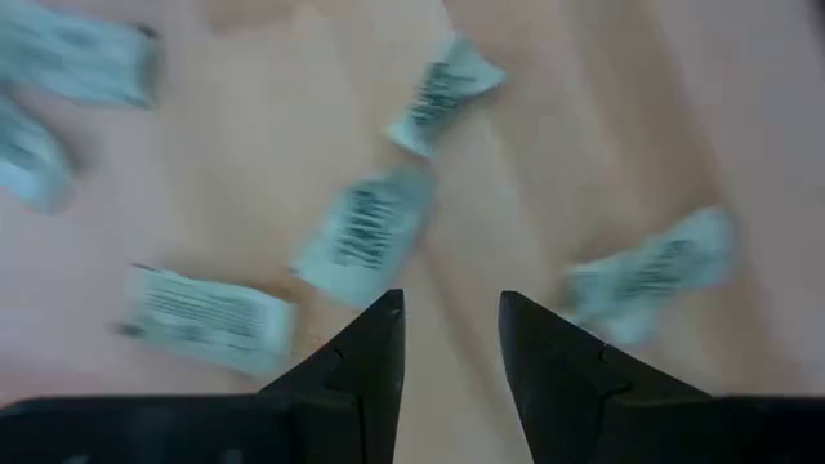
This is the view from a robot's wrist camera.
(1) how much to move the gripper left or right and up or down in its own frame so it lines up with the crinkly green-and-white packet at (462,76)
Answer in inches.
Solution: Move 0.3 inches to the right and 2.3 inches up.
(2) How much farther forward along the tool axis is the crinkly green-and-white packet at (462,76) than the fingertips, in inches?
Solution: Something like 2.8 inches.
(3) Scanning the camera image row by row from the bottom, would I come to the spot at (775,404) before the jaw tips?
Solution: Yes.
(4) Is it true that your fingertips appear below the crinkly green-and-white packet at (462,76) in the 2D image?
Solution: Yes.
